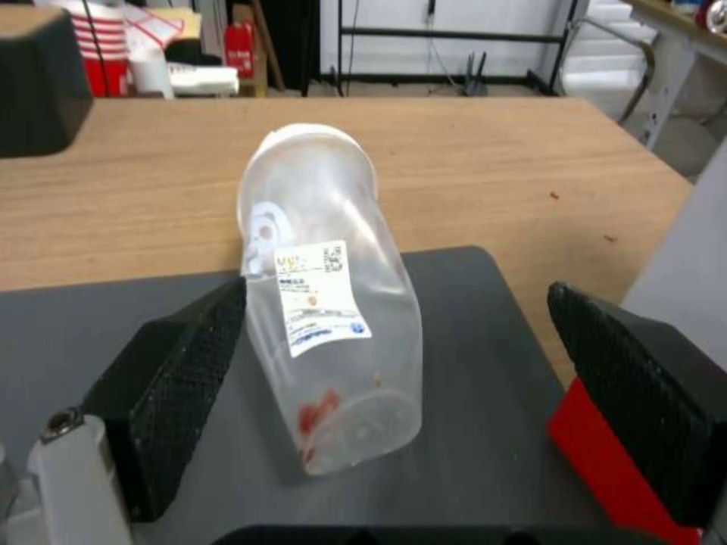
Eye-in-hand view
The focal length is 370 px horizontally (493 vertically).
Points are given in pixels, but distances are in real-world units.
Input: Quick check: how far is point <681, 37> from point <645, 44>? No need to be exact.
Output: Close to 10 inches.
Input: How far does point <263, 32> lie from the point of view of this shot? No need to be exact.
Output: Maybe 88 inches.
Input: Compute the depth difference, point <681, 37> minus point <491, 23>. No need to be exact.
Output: Estimated -61 inches.
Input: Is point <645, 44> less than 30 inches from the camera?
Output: no
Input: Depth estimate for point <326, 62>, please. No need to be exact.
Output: Point <326, 62> sits about 96 inches away.
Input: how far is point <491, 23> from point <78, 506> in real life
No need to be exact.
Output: Close to 114 inches.
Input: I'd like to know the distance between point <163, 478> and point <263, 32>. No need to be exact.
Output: approx 99 inches
